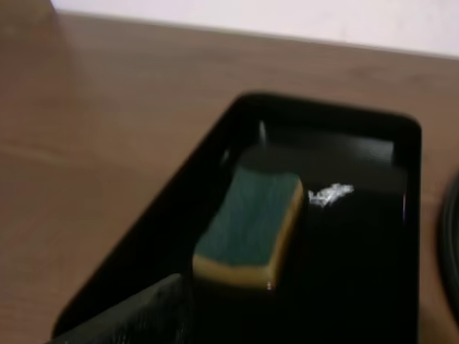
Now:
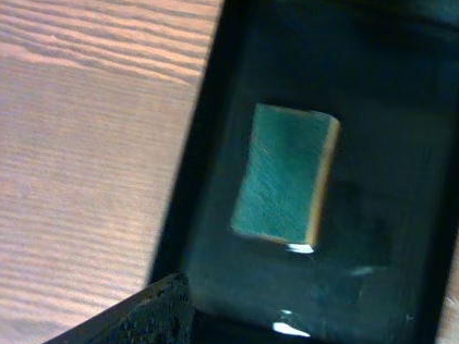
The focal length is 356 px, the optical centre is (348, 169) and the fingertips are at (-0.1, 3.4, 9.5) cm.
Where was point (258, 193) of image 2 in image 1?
[226, 228]
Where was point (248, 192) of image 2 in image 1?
[216, 226]
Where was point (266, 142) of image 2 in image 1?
[241, 191]
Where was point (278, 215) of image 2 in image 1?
[243, 242]
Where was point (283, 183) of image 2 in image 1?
[252, 222]
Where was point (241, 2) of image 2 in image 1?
[236, 118]
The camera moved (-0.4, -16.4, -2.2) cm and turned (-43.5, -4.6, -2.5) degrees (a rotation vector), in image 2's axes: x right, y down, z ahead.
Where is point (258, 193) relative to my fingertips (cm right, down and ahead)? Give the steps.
In image 1: (226, 228)
Lens distortion: small
With the camera's turn undone = (226, 228) rotated by (43.5, 4.6, 2.5) degrees = (242, -76)
Disparity in y = -76 - 193 = -269 px
Pixels from centre = -76 - 169 = -245 px
Depth = (focal length · move down - pixels from centre · move ahead) / disparity = (356 · (-16.4) - (-245) · (-2.2)) / (-269) = (-5838.4 - 539) / (-269) = -6377.4 / (-269) = 23.7 cm
Right of the camera = (x - centre x) · depth / focal length = (258 - 348) · 23.7 / 356 = -6.0 cm
Down from the camera = (y - centre y) · depth / focal length = (193 - 169) · 23.7 / 356 = 1.6 cm
From the fingertips = (right, down, depth) - fingertips = (-6.0, 1.6, 23.7) - (-0.1, 3.4, 9.5) = (-5.9, -1.8, 14.2) cm
If I closed now, would that point be between the fingertips? no
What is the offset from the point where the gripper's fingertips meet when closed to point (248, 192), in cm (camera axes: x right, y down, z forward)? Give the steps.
In image 1: (216, 226)
Lens distortion: small
With the camera's turn undone = (216, 226) rotated by (43.5, 4.6, 2.5) degrees = (230, -79)
Disparity in y = -79 - 192 = -271 px
Pixels from centre = -79 - 169 = -248 px
Depth = (focal length · move down - pixels from centre · move ahead) / disparity = (356 · (-16.4) - (-248) · (-2.2)) / (-271) = (-5838.4 - 545.6) / (-271) = -6384 / (-271) = 23.6 cm
Right of the camera = (x - centre x) · depth / focal length = (248 - 348) · 23.6 / 356 = -6.6 cm
Down from the camera = (y - centre y) · depth / focal length = (192 - 169) · 23.6 / 356 = 1.5 cm
From the fingertips = (right, down, depth) - fingertips = (-6.6, 1.5, 23.6) - (-0.1, 3.4, 9.5) = (-6.5, -1.9, 14.1) cm
If I closed now, would that point be between the fingertips? no
